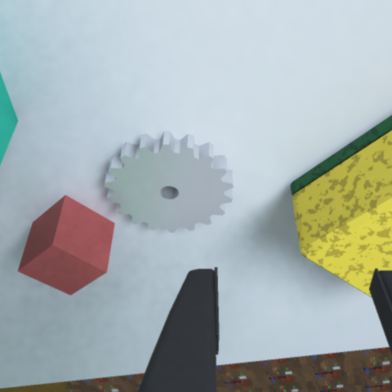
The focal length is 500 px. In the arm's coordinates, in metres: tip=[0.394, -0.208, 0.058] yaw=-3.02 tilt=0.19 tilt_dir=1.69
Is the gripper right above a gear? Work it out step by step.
Gear: at (174, 167)
Going straight down, the gripper lands at: (271, 110)
Gap right in the image ≈ -0.036 m
Gap up in the image ≈ -0.022 m
Image right, in the arm's axes = (cos(yaw), sin(yaw)) = (cos(-3.02), sin(-3.02)) = (-0.993, -0.121)
Image up, in the arm's axes = (-sin(yaw), cos(yaw)) = (0.121, -0.993)
Move = gap right × image right + gap up × image up = -0.036 × (-0.993, -0.121) + (-0.022) × (0.121, -0.993) = (0.033, 0.026) m
Target = tip + move = (0.394, -0.208) + (0.033, 0.026) = (0.427, -0.182) m
Distance to move = √(0.033² + 0.026²) = 0.042 m
Lined up (within 0.02 m)? 0.042 ≥ 0.02, so no
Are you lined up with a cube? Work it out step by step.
Cube: at (68, 247)
Going straight down, the gripper lands at: (271, 110)
Gap right in the image ≈ -0.080 m
Gap up in the image ≈ -0.052 m
Image right, in the arm's axes = (cos(yaw), sin(yaw)) = (cos(-3.02), sin(-3.02)) = (-0.993, -0.121)
Image up, in the arm's axes = (-sin(yaw), cos(yaw)) = (0.121, -0.993)
Move = gap right × image right + gap up × image up = -0.080 × (-0.993, -0.121) + (-0.052) × (0.121, -0.993) = (0.073, 0.061) m
Target = tip + move = (0.394, -0.208) + (0.073, 0.061) = (0.467, -0.147) m
Distance to move = √(0.073² + 0.061²) = 0.095 m
Lined up (within 0.02 m)? 0.095 ≥ 0.02, so no
